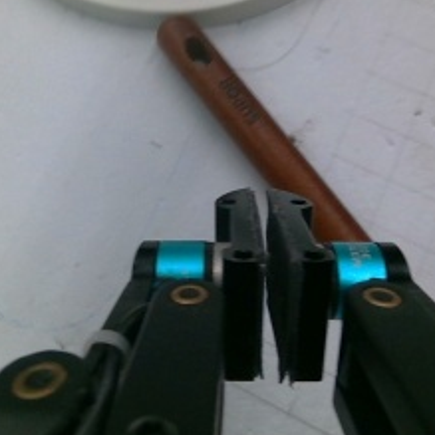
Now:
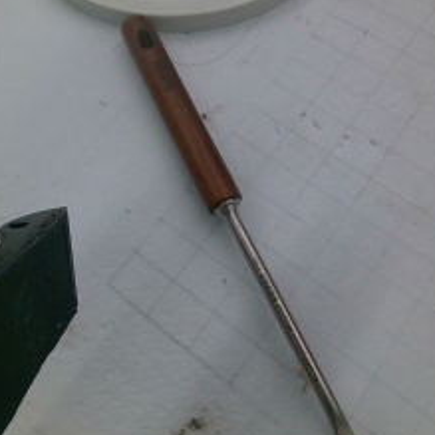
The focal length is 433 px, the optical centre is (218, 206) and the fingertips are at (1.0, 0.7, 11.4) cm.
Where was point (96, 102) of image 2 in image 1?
[147, 144]
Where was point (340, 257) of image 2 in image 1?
out of view
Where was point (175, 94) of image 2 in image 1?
[261, 124]
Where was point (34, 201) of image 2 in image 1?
[108, 295]
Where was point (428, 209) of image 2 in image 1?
out of view
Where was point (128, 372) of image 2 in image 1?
out of view
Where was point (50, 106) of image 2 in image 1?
[89, 160]
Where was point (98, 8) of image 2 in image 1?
[113, 12]
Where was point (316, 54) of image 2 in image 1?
[416, 22]
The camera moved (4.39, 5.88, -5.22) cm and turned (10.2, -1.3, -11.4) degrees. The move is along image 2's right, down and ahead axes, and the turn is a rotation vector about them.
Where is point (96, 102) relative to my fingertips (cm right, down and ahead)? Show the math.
Match in image 1: (147, 144)
Lens distortion: small
Without the rotation = (147, 144) rotated by (-10.2, 1.3, 11.4) degrees = (164, 209)
Parallax in y = 209 - 102 = 107 px
Pixels from centre = 209 - 206 = 3 px
Depth = (focal length · move down - pixels from centre · move ahead) / parallax = (433 · 5.88 - 3 · (-5.22)) / 107 = (2546.04 - (-15.66)) / 107 = 2561.7 / 107 = 23.9 cm
Right of the camera = (x - centre x) · depth / focal length = (96 - 218) · 23.9 / 433 = -6.7 cm
Down from the camera = (y - centre y) · depth / focal length = (102 - 206) · 23.9 / 433 = -5.7 cm
Offset = (right, down, depth) - fingertips = (-6.7, -5.7, 23.9) - (1.0, 0.7, 11.4) = (-7.7, -6.4, 12.5) cm
Between the fingers? no
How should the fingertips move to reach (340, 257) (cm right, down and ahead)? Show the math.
Match in image 1: out of view, so can't triangulate
Depth by eye ≈ 20.2 cm
Right of the camera = (x - centre x) · depth / focal length = (340 - 218) · 20.2 / 433 = 5.7 cm
Down from the camera = (y - centre y) · depth / focal length = (257 - 206) · 20.2 / 433 = 2.4 cm
Offset = (right, down, depth) - fingertips = (5.7, 2.4, 20.2) - (1.0, 0.7, 11.4) = (4.7, 1.7, 8.8) cm
Between the fingers? no
